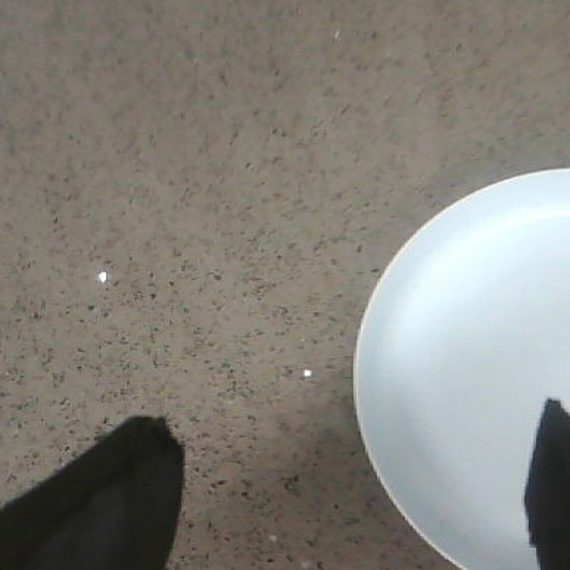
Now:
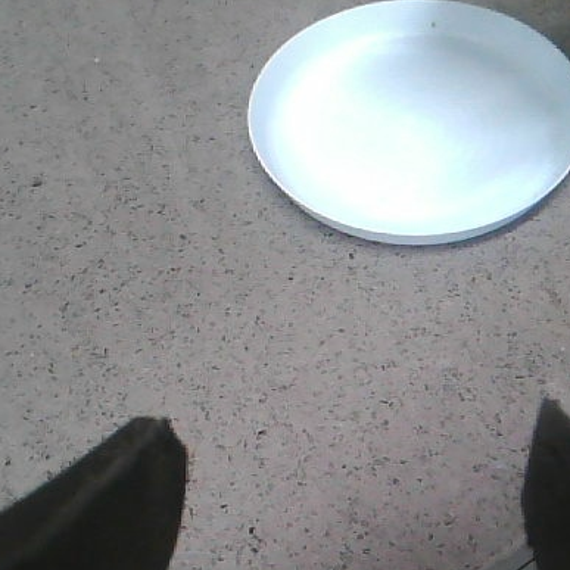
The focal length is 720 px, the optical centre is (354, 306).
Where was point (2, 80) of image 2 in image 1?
[52, 264]
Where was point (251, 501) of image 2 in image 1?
out of view
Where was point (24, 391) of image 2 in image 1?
out of view
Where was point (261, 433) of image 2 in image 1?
out of view
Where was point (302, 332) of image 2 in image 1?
out of view
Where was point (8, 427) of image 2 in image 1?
out of view
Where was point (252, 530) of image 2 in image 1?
out of view
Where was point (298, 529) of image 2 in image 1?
out of view
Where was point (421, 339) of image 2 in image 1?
out of view
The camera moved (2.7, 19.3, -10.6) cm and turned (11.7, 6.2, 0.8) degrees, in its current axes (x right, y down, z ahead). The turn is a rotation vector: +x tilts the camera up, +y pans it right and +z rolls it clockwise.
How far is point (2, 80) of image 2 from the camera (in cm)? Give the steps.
Same point in image 1: (52, 264)
Lens distortion: small
With the camera's turn undone = (52, 264) rotated by (-11.7, -6.2, -0.8) degrees = (-48, 419)
Disparity in y = 419 - 80 = 339 px
Pixels from centre = 419 - 306 = 113 px
Depth = (focal length · move down - pixels from centre · move ahead) / disparity = (720 · 19.3 - 113 · (-10.6)) / 339 = (13896 - (-1197.8)) / 339 = 15093.8 / 339 = 44.5 cm
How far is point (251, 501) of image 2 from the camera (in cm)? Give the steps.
Same point in image 1: out of view, so can't triangulate
Depth by eye ≈ 29.7 cm
